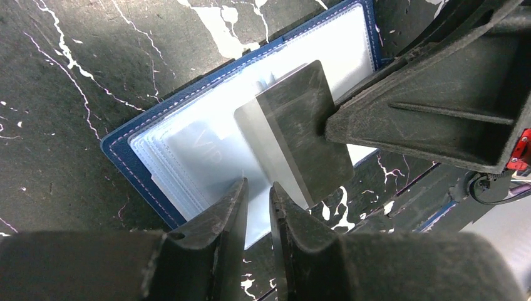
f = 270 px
The small navy bifold card holder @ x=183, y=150 is at a depth of 0.135 m.
Measured left/right from the fingertips, the small navy bifold card holder sits 0.036 m left.
